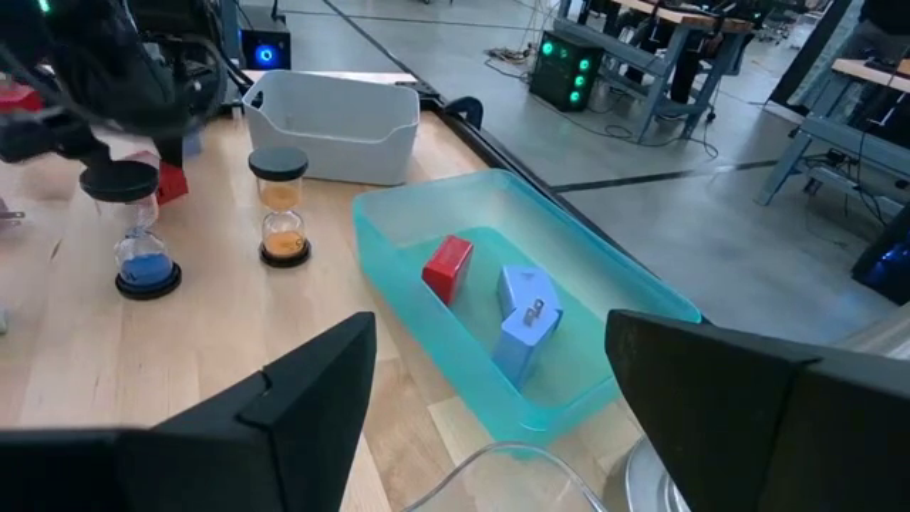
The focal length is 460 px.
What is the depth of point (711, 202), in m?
2.65
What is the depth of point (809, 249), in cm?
237.0
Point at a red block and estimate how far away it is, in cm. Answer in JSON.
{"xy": [447, 265], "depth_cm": 38.4}
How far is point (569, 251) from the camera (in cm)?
45.0
